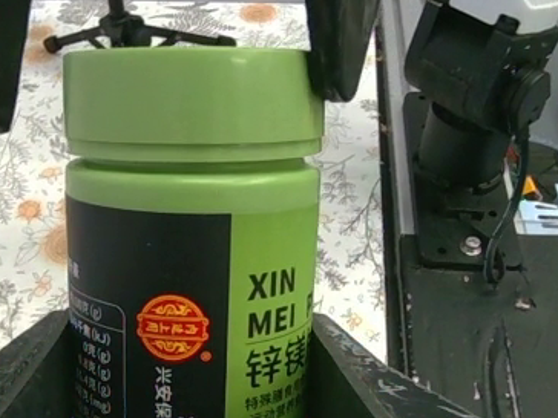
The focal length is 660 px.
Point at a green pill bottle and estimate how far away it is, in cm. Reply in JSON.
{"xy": [187, 331], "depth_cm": 11.2}
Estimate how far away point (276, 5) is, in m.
0.730
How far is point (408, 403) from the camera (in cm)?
9.2
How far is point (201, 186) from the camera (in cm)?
10.7
